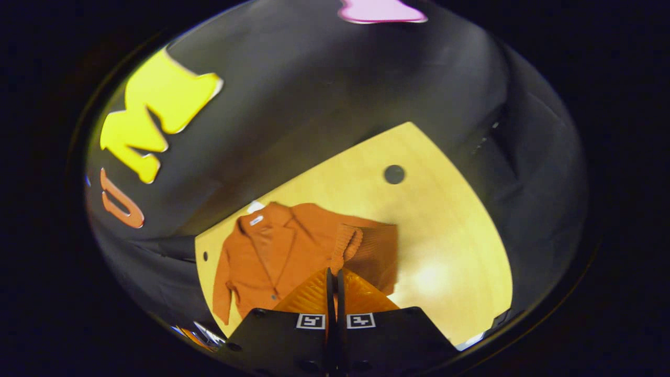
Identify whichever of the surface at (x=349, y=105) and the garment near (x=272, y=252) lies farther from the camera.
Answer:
The garment near (x=272, y=252)
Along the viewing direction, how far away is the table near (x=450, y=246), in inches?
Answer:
About 10.2 in
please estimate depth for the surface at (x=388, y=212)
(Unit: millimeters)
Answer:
About 348 mm
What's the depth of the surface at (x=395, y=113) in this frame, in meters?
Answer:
About 0.378 m
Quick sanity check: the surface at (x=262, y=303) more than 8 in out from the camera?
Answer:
Yep
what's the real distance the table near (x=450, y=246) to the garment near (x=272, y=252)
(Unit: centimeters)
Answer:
About 42.1 cm
